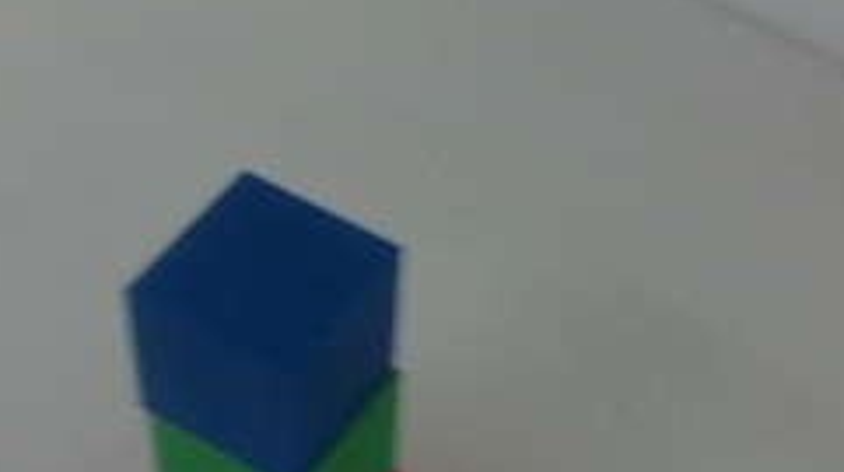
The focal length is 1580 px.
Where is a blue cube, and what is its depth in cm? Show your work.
Position in the image: (260, 302)
Edge pixels: (154, 262), (377, 386)
Size in the image = √((377 - 154)² + (386 - 262)²) = 255 px
True size ≈ 6.7 cm
Distance = focal length × true size / size in the image = 1580 × 6.7 / 255 = 41.5 cm
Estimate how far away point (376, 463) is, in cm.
44.9
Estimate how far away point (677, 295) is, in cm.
59.1
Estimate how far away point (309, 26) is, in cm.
67.4
